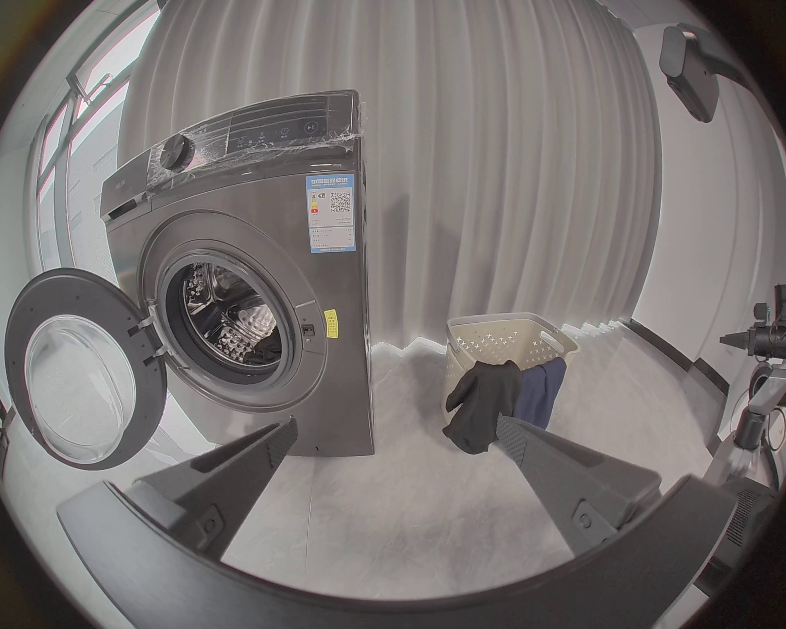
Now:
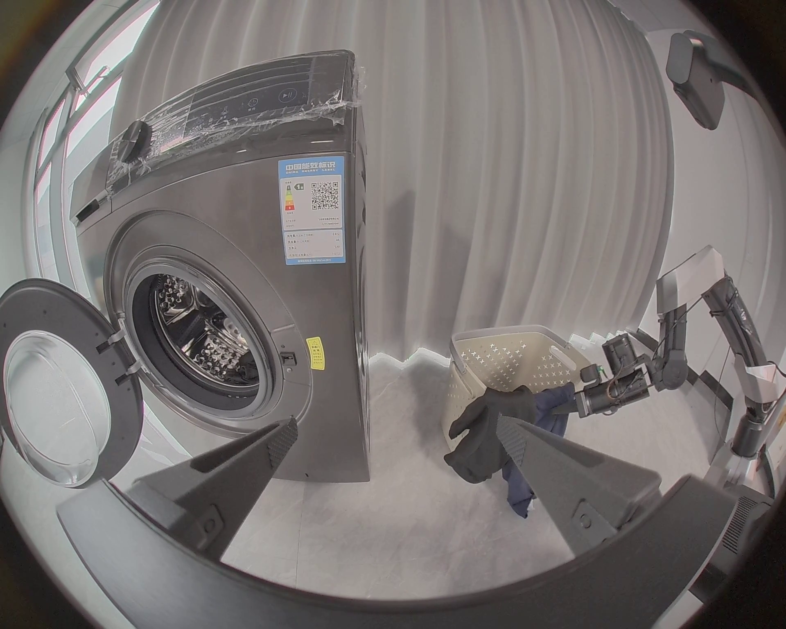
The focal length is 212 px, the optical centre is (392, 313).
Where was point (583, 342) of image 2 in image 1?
[576, 332]
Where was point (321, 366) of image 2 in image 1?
[335, 335]
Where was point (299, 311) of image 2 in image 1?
[319, 288]
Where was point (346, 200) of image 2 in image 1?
[356, 205]
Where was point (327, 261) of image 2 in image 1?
[342, 250]
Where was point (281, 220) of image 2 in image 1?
[308, 220]
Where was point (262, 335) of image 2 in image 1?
[286, 311]
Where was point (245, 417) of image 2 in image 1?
[265, 389]
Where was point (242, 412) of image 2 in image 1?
[263, 385]
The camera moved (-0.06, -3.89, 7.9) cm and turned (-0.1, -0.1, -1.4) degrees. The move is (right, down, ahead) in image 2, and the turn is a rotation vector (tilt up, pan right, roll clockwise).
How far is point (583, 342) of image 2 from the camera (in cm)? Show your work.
In image 1: (576, 332)
Lens distortion: too large to triangulate
Depth ~ 111.5 cm
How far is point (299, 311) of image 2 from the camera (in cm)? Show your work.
In image 1: (319, 288)
Lens distortion: small
Corrected for the turn = (319, 288) rotated by (0.1, 0.1, 1.4) degrees = (320, 286)
Disparity in y = 286 - 311 = -25 px
Pixels from centre = 286 - 313 = -27 px
Depth = (focal length * move down - pixels from centre * move ahead) / disparity = (212 * (-3.89) - (-27) * 7.9) / (-25) = (-824.68 - (-213.3)) / (-25) = -611.38 / (-25) = 24.5 cm
